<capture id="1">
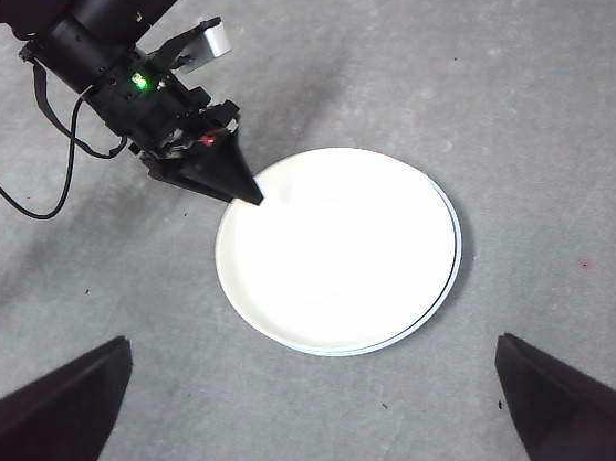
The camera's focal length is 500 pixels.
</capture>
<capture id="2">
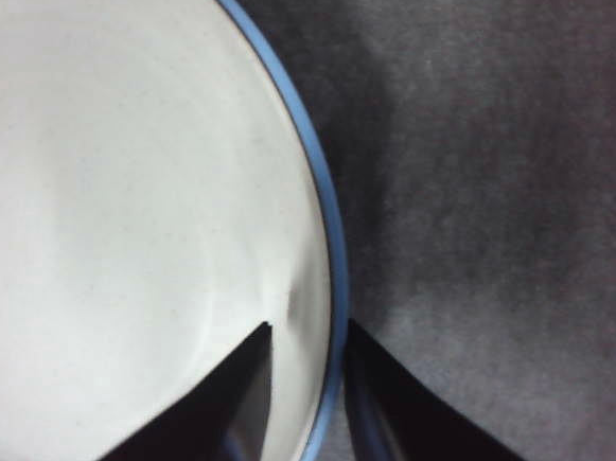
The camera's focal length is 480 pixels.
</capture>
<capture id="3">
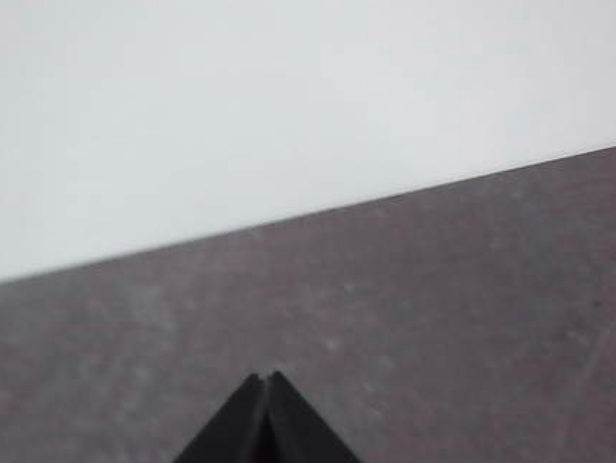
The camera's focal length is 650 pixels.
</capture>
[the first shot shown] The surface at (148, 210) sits 534 millimeters from the camera.
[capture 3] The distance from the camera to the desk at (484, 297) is 512 millimeters.
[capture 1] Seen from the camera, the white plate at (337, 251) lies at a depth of 453 millimeters.
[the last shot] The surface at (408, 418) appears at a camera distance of 406 millimeters.
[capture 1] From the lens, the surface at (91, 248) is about 525 millimeters away.
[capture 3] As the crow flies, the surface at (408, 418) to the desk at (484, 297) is 144 millimeters.
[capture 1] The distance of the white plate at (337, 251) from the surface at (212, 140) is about 148 millimeters.
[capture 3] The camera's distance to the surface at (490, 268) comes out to 552 millimeters.
